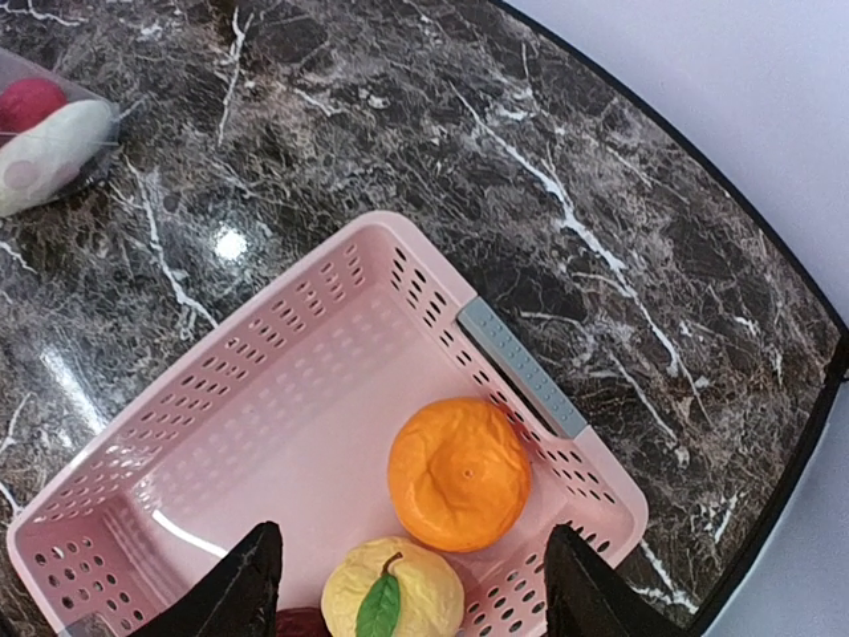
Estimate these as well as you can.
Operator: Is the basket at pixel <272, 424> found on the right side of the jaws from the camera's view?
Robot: No.
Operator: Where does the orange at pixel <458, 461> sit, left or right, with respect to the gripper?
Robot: right
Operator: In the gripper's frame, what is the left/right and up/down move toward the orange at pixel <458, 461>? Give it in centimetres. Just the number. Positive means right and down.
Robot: 2.2, 7.0
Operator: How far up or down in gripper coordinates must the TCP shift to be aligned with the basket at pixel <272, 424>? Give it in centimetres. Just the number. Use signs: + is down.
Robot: 8.5
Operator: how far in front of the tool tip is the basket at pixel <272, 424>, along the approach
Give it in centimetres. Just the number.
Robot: 15.0
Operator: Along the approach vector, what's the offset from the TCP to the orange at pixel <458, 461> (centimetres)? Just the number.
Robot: 10.4
